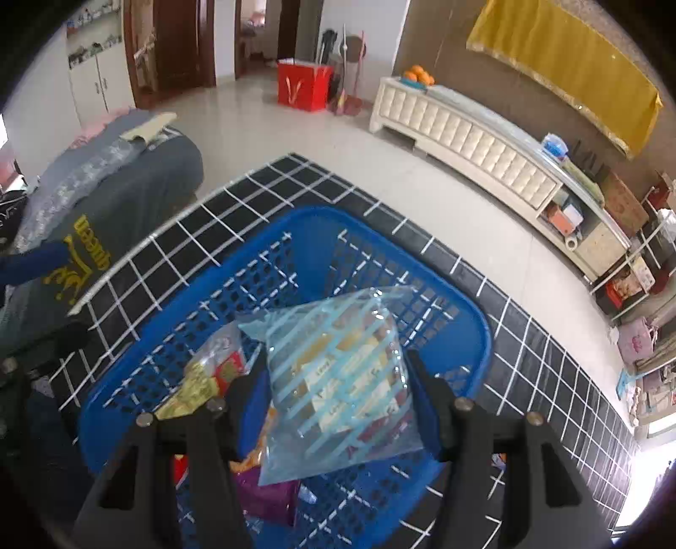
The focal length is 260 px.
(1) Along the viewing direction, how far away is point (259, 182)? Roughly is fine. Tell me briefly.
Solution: 37 cm, roughly.
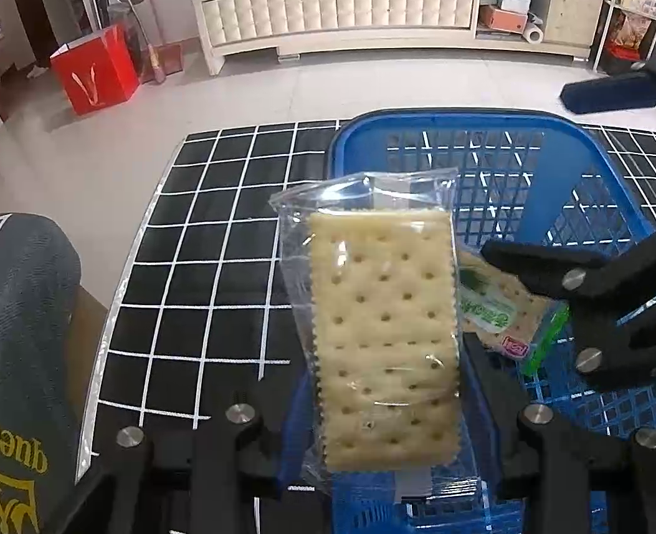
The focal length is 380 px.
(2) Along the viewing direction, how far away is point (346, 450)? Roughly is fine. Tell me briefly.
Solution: 10 cm, roughly.
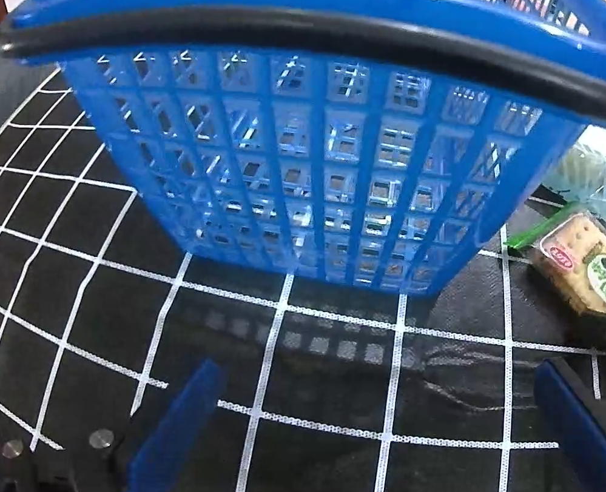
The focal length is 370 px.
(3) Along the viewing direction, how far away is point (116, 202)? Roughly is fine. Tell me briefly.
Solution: 18 cm, roughly.
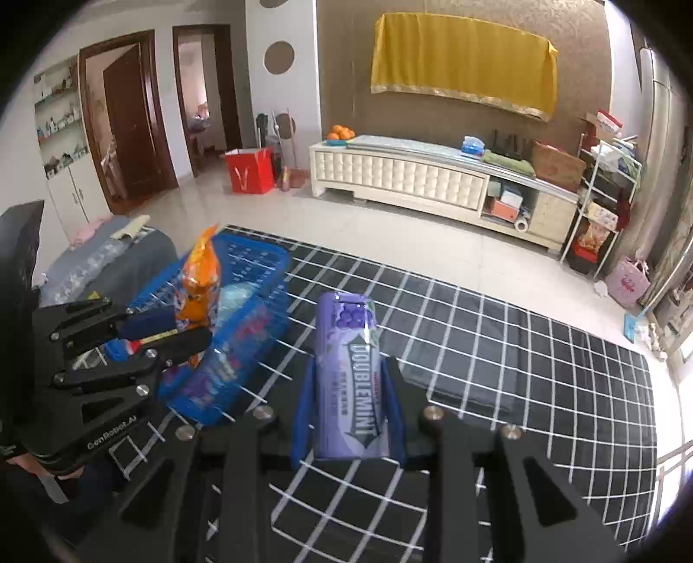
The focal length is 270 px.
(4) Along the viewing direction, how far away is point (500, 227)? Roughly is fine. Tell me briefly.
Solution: 131 cm, roughly.
